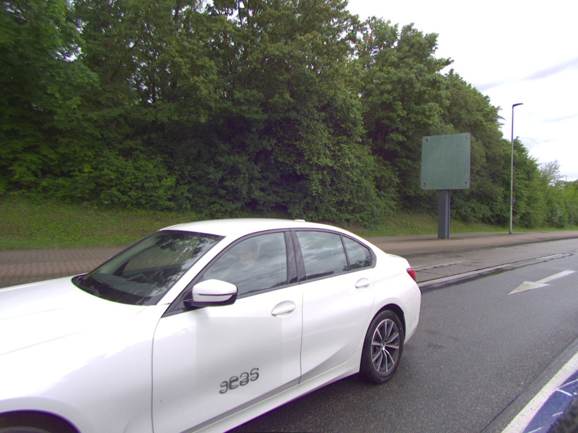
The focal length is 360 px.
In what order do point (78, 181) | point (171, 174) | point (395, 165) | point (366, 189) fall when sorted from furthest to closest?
point (395, 165) > point (366, 189) > point (171, 174) > point (78, 181)

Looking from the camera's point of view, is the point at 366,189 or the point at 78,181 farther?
the point at 366,189

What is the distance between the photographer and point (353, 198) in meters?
23.1

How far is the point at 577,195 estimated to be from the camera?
60232mm

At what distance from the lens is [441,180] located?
21.8 metres

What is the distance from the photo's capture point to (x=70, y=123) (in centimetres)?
1400

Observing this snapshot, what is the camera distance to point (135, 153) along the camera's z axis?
15.5 metres

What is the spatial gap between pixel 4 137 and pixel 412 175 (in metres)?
24.8

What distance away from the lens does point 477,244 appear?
18.2 metres

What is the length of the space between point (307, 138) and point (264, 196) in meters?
3.59

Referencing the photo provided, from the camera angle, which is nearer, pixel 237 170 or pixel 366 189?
pixel 237 170

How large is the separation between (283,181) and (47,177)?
36.9 feet

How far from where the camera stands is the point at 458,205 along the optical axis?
34.0m

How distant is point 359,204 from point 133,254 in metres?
21.3

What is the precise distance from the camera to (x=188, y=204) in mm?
16936

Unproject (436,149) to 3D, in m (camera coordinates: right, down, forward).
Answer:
(8.98, -3.92, 22.03)

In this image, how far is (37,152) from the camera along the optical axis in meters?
14.7

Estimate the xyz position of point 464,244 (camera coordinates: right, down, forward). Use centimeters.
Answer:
(849, 131, 1765)

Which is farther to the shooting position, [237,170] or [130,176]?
[237,170]

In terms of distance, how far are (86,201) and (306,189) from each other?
1102cm

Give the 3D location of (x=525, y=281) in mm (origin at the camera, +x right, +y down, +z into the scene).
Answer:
(5438, 1449, 8411)

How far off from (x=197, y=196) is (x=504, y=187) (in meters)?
32.2

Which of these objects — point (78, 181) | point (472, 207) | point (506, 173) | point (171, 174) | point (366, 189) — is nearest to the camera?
point (78, 181)
